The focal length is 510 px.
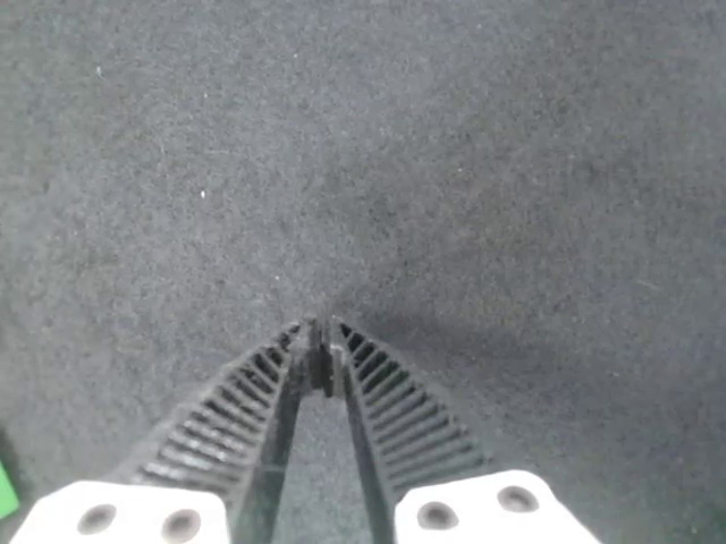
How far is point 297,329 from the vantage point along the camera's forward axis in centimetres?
12.3

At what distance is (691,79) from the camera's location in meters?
0.12

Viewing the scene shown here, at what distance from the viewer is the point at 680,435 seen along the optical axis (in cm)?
12.0

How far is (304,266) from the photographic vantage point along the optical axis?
136 millimetres

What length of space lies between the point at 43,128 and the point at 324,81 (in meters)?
0.08

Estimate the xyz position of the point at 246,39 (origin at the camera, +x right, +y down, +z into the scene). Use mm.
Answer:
(-30, -61, 139)

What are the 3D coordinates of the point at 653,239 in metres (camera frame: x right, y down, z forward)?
(0.070, -0.006, 0.121)

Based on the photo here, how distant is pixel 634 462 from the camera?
12.2cm

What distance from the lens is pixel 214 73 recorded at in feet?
0.46

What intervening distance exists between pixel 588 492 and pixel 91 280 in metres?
0.14

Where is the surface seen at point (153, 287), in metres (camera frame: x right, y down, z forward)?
(-0.056, 0.006, 0.143)

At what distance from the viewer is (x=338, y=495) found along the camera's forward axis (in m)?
0.14

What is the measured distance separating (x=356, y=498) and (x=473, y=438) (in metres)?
0.06

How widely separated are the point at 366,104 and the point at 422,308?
0.178ft

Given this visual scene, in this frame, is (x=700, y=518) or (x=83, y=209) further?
(x=83, y=209)

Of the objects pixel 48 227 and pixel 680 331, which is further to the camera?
pixel 48 227

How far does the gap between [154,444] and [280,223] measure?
0.07 meters

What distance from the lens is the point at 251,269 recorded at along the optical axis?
13.8cm

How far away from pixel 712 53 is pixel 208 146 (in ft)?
0.41

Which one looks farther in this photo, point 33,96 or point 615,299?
point 33,96

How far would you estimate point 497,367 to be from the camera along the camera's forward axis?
12.7 centimetres
